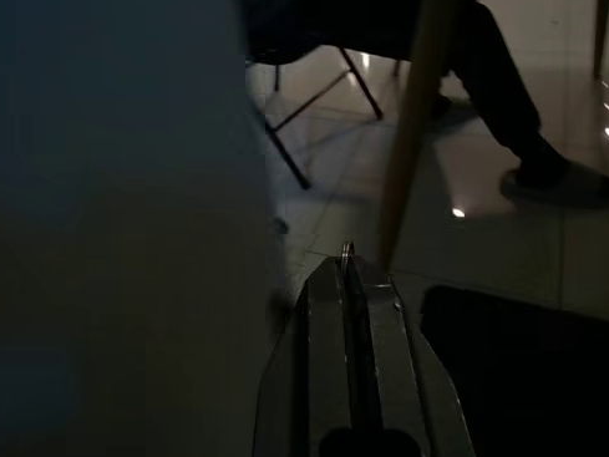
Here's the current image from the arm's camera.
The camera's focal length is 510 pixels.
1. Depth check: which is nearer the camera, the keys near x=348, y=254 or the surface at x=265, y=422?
surface at x=265, y=422
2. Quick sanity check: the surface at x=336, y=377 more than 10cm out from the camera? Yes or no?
no
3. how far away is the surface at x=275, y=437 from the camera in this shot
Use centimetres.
6.7
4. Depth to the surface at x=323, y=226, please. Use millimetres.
1148
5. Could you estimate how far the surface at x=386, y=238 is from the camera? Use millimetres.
864
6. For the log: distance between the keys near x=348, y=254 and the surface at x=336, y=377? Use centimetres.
3.6
